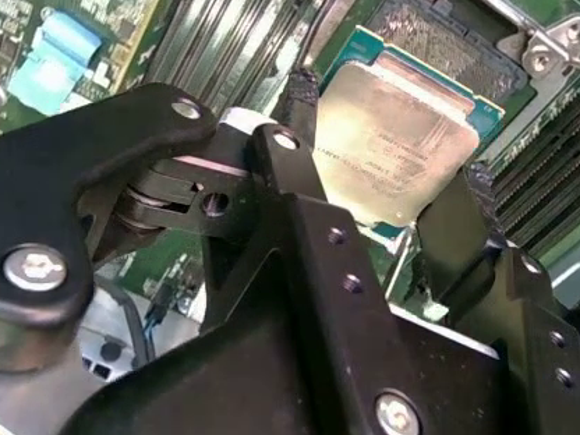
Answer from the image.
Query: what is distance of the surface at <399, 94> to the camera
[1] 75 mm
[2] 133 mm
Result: [2] 133 mm
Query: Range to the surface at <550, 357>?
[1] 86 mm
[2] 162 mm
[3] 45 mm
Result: [1] 86 mm
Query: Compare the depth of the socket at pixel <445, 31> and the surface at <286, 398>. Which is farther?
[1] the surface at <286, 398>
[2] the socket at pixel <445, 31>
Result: [2] the socket at pixel <445, 31>
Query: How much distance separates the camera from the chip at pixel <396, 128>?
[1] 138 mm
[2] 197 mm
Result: [1] 138 mm
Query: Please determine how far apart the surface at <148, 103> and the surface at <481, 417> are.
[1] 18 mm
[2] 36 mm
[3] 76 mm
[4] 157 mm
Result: [3] 76 mm
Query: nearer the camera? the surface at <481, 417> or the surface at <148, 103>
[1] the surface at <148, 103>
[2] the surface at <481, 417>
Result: [2] the surface at <481, 417>
